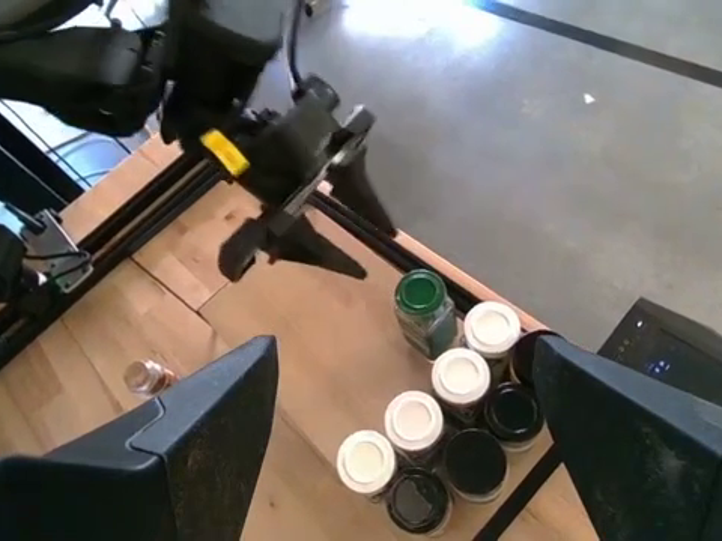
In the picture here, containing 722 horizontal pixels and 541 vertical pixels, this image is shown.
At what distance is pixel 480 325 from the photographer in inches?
15.57

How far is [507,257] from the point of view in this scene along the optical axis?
146.9cm

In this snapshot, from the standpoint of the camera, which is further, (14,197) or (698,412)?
(14,197)

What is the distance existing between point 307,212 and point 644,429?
23.26 inches

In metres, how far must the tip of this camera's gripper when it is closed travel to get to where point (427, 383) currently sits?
0.40

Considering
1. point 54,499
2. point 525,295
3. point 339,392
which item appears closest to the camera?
point 54,499

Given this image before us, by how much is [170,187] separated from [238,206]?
131mm

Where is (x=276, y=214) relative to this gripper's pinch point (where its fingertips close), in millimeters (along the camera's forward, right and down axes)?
(264, -76, -62)

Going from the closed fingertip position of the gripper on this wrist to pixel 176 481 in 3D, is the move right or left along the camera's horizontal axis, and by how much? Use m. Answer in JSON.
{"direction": "left", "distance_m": 0.034}

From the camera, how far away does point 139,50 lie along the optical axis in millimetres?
364

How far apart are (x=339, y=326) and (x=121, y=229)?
1.409 ft

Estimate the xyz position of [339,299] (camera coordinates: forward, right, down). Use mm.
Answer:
(563, -25, 34)

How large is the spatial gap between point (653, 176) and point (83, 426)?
1599mm

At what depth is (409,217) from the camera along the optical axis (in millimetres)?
1642

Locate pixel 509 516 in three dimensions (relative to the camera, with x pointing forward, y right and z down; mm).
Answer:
(301, 93, 153)

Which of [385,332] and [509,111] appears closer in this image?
[385,332]

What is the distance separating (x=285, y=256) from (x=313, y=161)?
8.1 cm

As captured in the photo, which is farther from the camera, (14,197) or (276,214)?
(14,197)

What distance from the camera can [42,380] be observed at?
0.66 metres

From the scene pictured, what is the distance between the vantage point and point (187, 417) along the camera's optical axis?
6.8 centimetres

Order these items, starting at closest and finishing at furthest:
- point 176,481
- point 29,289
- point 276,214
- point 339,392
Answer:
point 176,481
point 276,214
point 339,392
point 29,289

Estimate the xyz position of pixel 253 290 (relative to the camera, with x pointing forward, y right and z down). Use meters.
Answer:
(0.598, -0.131, 0.025)

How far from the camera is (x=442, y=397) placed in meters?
0.37

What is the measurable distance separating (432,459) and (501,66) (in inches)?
72.29

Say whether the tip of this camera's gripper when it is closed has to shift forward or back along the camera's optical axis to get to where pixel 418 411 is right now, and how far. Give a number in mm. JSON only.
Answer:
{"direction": "forward", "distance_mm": 263}

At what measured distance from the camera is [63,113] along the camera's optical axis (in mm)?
366

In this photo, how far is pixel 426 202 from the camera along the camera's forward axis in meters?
1.65
